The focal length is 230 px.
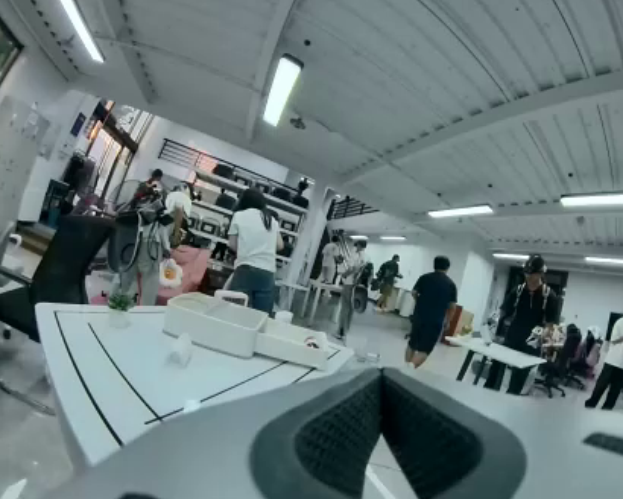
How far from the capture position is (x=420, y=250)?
5.076 meters

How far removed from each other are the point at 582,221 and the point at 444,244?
9.470ft

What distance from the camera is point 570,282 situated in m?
3.127

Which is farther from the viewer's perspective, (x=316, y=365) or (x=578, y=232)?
(x=578, y=232)

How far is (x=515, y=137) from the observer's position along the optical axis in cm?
159.9

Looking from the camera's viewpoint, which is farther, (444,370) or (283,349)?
(444,370)

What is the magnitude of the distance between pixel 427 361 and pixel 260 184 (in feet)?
12.688

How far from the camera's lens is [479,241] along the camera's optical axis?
13.353ft

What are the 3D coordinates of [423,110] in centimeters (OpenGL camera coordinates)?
(107.6, 148.3, -197.4)

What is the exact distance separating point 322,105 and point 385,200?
2.595 m

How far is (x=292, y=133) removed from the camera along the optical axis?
11.313 ft

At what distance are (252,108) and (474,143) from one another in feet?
9.095

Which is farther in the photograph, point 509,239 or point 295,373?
point 509,239

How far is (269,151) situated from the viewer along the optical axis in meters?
3.999

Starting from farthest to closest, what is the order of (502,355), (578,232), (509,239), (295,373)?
(509,239) > (578,232) > (502,355) > (295,373)

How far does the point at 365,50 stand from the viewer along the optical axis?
5.221 feet

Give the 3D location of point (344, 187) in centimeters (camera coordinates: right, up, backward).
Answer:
(61.2, 122.4, -443.4)

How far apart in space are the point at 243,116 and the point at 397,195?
3137 mm

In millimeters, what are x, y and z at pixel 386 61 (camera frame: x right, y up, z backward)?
(550, 1665, -1612)

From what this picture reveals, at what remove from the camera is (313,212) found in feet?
13.854

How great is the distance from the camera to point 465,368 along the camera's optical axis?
1.451 metres

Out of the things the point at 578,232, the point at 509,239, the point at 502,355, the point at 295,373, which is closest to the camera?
the point at 295,373

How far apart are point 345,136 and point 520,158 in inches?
87.95
